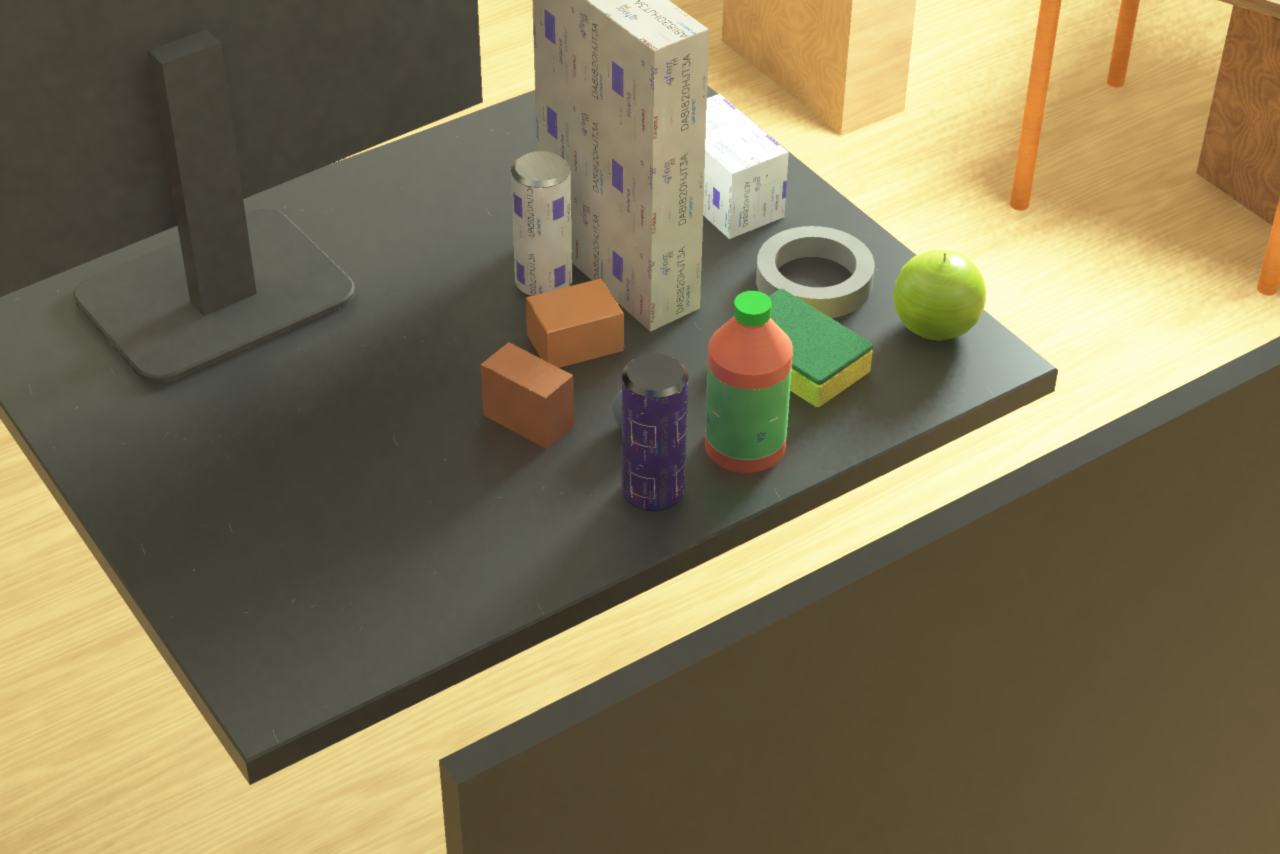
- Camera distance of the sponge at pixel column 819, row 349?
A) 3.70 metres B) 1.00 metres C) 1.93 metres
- C
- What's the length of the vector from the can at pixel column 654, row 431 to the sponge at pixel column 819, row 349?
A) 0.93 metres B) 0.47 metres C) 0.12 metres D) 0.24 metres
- D
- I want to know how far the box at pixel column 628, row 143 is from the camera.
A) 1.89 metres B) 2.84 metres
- A
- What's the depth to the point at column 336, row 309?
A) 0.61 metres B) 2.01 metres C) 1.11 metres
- B
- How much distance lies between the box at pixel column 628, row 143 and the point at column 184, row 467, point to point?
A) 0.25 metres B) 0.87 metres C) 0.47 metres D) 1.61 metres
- C
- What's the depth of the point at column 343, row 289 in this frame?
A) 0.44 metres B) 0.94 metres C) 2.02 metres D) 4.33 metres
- C
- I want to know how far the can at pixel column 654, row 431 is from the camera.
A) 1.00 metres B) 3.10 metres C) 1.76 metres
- C
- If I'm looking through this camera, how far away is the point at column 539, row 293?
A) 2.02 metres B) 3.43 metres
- A
